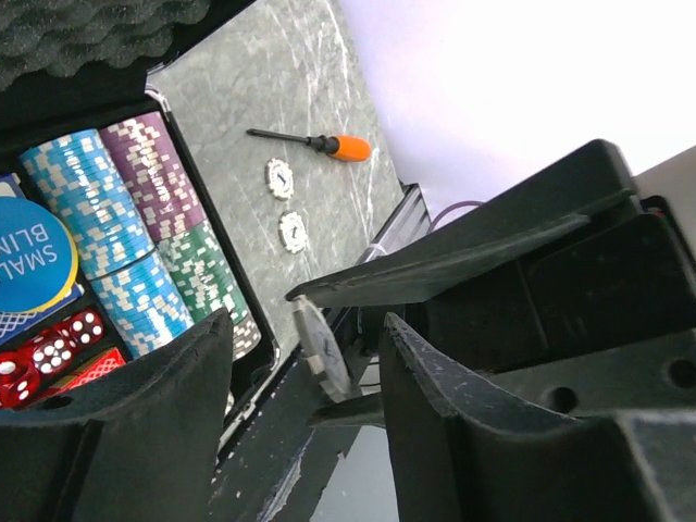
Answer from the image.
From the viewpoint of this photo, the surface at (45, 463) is 48 mm away.
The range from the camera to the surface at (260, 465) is 362 mm.
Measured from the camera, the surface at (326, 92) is 527 mm away.
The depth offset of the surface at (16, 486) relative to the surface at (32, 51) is -140 mm.
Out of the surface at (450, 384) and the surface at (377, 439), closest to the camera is the surface at (450, 384).
